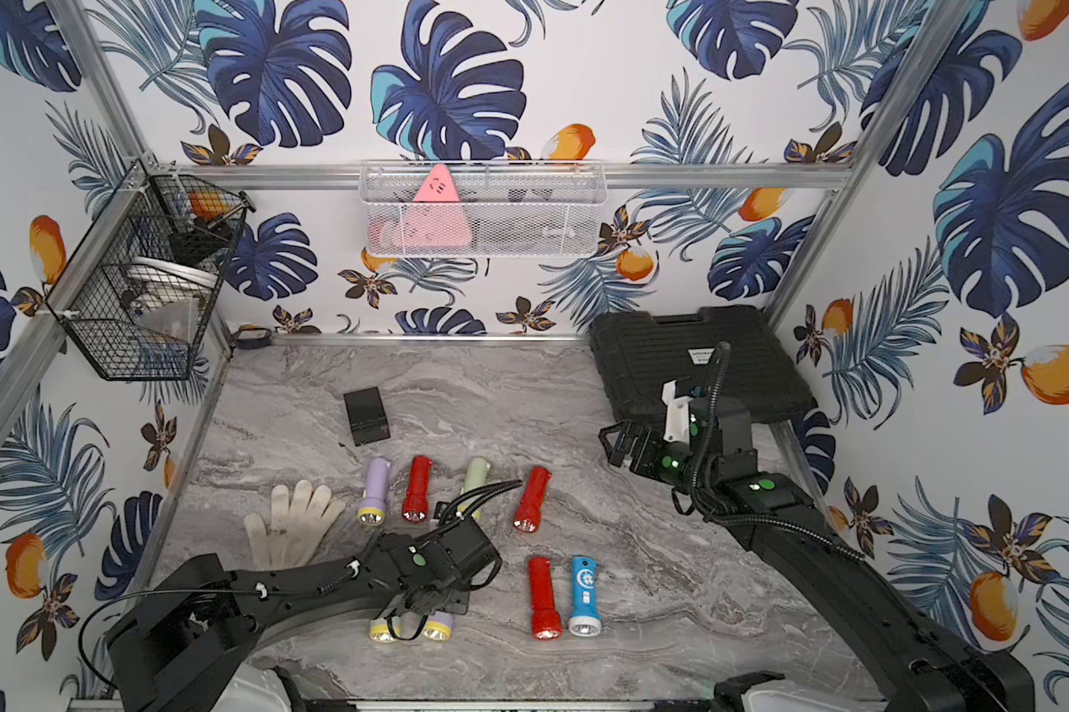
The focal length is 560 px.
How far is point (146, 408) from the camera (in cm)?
99.9
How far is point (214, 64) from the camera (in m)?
0.830
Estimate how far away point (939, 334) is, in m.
0.788
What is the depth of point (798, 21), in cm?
78.6
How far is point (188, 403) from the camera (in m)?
1.135
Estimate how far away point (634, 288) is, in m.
1.175
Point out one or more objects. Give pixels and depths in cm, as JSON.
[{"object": "red flashlight front row", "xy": [548, 621], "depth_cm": 83.6}, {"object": "small black box", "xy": [365, 409], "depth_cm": 107.2}, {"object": "black wire basket", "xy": [137, 300], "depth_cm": 85.0}, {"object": "blue flashlight", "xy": [584, 621], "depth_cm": 82.3}, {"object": "large black tool case", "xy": [759, 371], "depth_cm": 111.3}, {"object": "pink triangle item", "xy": [435, 218], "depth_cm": 92.1}]
